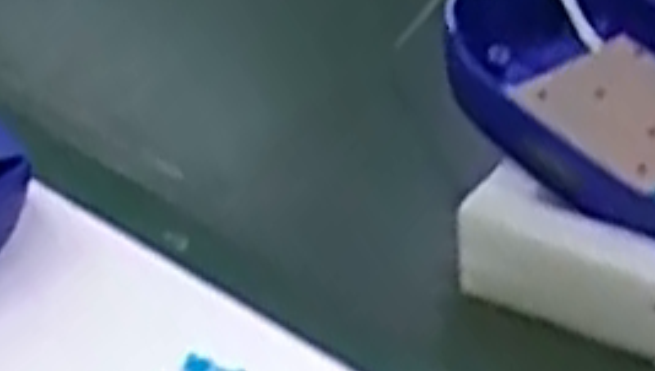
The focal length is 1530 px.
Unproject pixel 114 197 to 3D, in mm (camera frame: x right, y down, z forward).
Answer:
(-93, 5, 667)

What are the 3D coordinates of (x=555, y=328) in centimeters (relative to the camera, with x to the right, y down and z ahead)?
(9.3, 5.8, 62.9)

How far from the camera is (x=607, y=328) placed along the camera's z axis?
602 mm

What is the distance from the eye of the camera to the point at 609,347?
24.48 inches

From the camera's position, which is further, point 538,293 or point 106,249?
point 106,249

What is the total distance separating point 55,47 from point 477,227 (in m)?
0.57

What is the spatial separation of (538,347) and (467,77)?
12.2 centimetres

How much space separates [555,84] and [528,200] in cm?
6.9

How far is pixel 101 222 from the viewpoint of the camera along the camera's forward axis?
677 mm

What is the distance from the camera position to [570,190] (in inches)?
24.60

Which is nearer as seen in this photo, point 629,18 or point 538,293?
point 538,293

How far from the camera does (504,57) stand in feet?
2.27

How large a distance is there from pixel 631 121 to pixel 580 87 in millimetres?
28

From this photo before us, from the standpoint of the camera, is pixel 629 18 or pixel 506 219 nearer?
pixel 506 219

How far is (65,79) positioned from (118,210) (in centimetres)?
49.3

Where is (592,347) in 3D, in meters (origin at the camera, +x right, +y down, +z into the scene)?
(0.108, 0.066, 0.628)

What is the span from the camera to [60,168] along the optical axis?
66.6 centimetres

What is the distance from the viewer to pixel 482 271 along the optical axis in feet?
2.09

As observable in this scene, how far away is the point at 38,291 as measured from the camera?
67.7 cm

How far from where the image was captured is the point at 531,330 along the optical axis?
2.076ft

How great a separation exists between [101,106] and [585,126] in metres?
0.64
